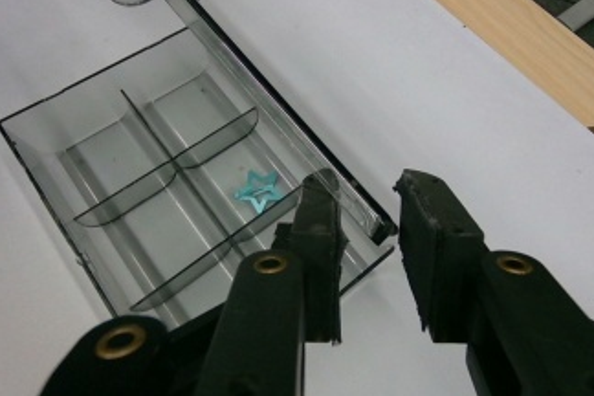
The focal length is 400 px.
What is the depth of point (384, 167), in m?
0.268
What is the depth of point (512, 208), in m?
0.264
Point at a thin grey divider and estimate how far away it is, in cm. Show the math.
Position in the image: (195, 156)
Edge pixels: (85, 224), (258, 117)
Size in pixels = √((258 − 85)² + (224 − 117)²) = 203 px
Physical size ≈ 11.7 cm
Distance = focal length × physical size ÷ size in pixels = 400 × 11.7 ÷ 203 = 23.1 cm
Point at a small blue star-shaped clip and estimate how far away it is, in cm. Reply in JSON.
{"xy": [261, 193], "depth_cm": 24.9}
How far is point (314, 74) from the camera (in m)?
0.292
